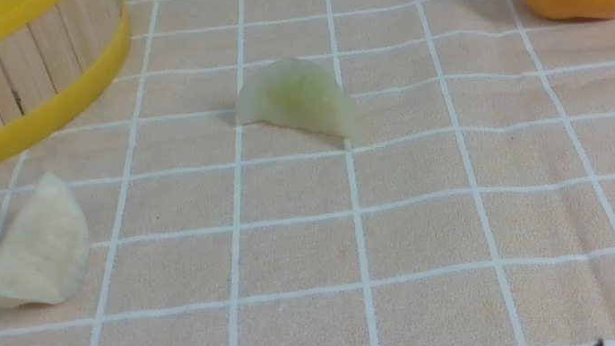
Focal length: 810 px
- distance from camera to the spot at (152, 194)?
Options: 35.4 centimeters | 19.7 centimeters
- 35.4 centimeters
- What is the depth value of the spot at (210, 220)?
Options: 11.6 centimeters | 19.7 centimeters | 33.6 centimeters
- 33.6 centimeters
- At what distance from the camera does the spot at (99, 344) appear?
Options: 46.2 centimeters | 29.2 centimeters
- 29.2 centimeters
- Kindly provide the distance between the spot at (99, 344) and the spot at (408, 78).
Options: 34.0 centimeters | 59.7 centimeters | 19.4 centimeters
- 19.4 centimeters
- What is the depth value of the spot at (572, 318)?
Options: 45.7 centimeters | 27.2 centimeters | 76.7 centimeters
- 27.2 centimeters
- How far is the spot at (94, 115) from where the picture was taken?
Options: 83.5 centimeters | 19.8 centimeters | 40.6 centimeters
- 40.6 centimeters
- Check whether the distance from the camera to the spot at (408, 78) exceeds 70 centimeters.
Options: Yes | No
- No
